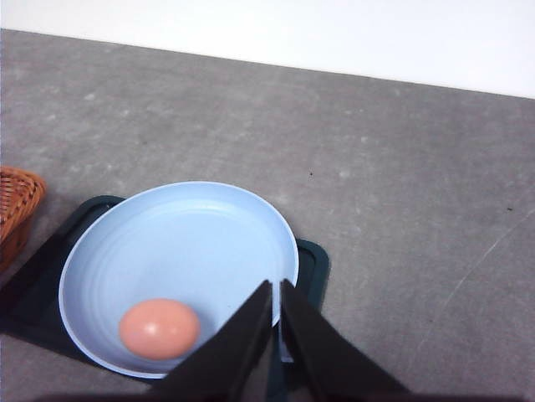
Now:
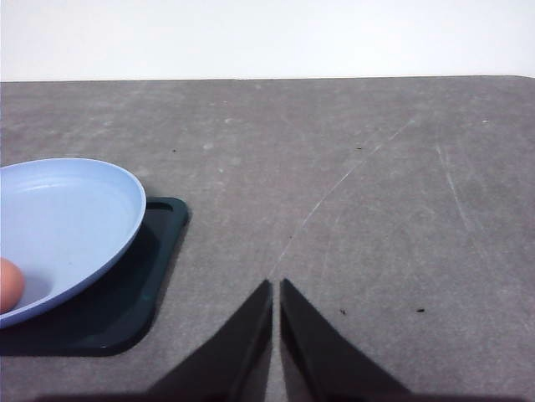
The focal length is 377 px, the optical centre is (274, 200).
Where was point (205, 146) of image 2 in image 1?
[341, 174]
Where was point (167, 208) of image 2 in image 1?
[310, 255]
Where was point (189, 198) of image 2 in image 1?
[327, 242]
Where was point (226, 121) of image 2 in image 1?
[363, 139]
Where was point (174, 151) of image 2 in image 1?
[311, 174]
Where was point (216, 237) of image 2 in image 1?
[355, 301]
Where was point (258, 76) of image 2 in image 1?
[398, 78]
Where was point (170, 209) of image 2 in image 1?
[313, 259]
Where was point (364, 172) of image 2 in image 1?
[513, 246]
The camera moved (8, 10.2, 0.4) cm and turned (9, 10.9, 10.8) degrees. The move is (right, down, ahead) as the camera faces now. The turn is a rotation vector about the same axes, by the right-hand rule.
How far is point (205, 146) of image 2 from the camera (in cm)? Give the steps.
Match in image 1: (341, 174)
Lens distortion: small
Corrected for the turn = (341, 174) rotated by (-9, -10.9, -10.8) degrees = (268, 228)
Disparity in y = 228 - 146 = 82 px
Pixels from centre = 228 - 200 = 28 px
Depth = (focal length · move down - pixels from centre · move ahead) / disparity = (377 · 10.2 - 28 · 0.4) / 82 = (3845.4 - 11.2) / 82 = 3834.2 / 82 = 46.8 cm
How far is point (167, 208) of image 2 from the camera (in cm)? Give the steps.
Match in image 1: (310, 255)
Lens distortion: small
Corrected for the turn = (310, 255) rotated by (-9, -10.9, -10.8) degrees = (254, 316)
Disparity in y = 316 - 208 = 108 px
Pixels from centre = 316 - 200 = 116 px
Depth = (focal length · move down - pixels from centre · move ahead) / disparity = (377 · 10.2 - 116 · 0.4) / 108 = (3845.4 - 46.4) / 108 = 3799 / 108 = 35.2 cm
